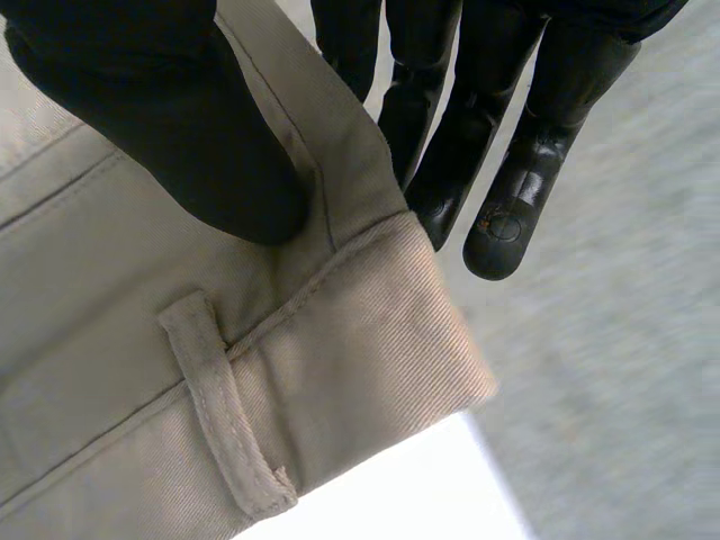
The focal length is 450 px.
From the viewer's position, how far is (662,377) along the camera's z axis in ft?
1.890

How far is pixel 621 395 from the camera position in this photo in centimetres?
60.0

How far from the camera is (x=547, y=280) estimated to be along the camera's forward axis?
64.0 cm

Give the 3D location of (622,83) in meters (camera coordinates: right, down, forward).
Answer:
(0.353, -0.242, 0.581)

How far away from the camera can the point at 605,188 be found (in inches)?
23.52

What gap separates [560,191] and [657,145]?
126mm

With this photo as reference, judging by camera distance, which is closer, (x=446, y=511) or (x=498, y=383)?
(x=446, y=511)

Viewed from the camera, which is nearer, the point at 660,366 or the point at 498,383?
the point at 660,366

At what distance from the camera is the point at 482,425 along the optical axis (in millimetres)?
697

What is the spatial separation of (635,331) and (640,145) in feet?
0.805

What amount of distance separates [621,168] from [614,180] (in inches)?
0.69

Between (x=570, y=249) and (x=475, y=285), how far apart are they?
5.77 inches

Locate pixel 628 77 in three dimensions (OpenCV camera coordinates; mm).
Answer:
(359, -249, 578)

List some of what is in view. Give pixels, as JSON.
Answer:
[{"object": "waistband", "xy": [371, 338]}]

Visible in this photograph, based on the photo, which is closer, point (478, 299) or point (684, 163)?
point (684, 163)

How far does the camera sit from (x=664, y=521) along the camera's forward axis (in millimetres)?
582

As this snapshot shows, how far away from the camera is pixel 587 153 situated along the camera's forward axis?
23.83 inches

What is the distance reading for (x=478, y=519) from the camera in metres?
0.575
